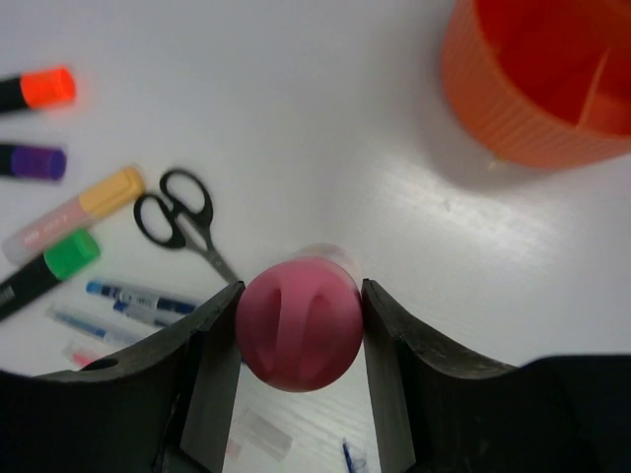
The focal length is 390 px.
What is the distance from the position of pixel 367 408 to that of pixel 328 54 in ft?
0.856

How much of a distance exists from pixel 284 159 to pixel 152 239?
116 millimetres

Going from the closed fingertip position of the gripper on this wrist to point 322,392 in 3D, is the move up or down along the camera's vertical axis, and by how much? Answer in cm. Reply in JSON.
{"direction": "down", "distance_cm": 9.1}

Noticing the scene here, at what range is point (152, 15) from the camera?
11.93 inches

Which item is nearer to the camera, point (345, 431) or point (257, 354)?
point (257, 354)

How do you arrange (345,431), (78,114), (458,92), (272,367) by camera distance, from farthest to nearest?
(78,114), (345,431), (458,92), (272,367)

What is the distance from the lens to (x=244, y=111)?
0.294 metres

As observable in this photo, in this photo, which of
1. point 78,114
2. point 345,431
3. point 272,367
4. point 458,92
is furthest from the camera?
point 78,114

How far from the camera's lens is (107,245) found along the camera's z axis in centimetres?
29.7

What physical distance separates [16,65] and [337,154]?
0.269 m

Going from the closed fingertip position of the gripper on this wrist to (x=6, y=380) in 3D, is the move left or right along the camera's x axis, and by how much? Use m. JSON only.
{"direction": "left", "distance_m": 0.026}

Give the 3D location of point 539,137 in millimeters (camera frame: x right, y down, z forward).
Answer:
(121, -55, 210)

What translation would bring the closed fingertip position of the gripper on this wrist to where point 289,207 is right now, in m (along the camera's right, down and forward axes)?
(-0.015, -0.043, 0.138)

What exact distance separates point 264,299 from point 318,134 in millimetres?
195

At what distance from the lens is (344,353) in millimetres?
119

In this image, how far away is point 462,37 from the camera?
215 mm

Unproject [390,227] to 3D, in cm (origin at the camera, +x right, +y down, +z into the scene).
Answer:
(5.3, -0.9, 28.1)

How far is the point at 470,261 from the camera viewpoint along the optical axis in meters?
0.276

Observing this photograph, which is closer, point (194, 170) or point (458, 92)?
point (458, 92)

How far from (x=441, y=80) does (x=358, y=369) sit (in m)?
0.218

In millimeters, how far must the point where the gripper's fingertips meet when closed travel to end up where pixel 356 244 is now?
139

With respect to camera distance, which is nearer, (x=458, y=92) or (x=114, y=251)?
(x=458, y=92)

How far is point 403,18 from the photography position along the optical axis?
0.288 meters

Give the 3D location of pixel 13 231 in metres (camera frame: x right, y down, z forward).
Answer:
(-0.239, -0.007, 0.303)

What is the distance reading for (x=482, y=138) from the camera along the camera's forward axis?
255mm

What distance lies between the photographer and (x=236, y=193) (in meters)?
0.291

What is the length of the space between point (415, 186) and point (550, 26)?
0.120 m
